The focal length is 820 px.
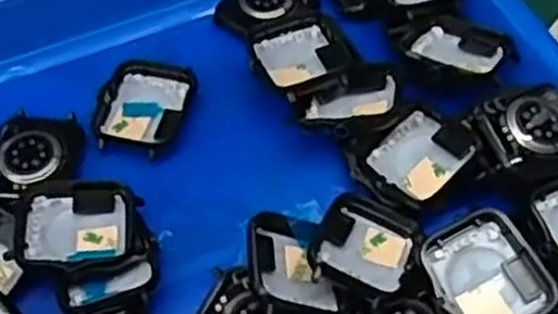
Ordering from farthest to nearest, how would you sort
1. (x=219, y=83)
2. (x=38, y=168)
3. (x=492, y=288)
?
(x=219, y=83)
(x=38, y=168)
(x=492, y=288)

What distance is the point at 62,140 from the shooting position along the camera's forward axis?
33.5 cm

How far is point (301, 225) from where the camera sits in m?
0.310

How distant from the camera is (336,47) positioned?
0.347 m

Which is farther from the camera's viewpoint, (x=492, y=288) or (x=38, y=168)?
(x=38, y=168)

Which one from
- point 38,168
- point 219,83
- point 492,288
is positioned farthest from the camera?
point 219,83

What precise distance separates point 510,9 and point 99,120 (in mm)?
182

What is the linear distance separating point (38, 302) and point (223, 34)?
0.146 meters

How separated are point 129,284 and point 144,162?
0.188 ft

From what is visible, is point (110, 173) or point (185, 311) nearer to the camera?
point (185, 311)

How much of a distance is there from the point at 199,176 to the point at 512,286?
0.127 metres

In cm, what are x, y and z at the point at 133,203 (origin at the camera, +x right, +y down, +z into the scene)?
(-5.6, 1.8, 31.3)

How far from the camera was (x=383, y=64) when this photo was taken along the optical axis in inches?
13.88

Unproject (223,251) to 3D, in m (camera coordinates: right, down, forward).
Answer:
(-0.021, 0.036, 0.311)

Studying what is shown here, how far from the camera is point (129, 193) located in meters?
0.313

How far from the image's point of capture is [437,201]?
0.997ft

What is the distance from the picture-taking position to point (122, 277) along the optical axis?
29.9 centimetres

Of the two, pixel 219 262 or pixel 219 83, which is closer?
pixel 219 262

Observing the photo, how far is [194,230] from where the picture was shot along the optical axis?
0.317 metres

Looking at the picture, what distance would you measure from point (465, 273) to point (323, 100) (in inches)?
3.67

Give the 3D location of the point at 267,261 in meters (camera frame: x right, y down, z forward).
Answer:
(-0.004, 0.037, 0.294)

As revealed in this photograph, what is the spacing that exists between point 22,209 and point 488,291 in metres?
0.172

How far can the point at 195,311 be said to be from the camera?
294 millimetres
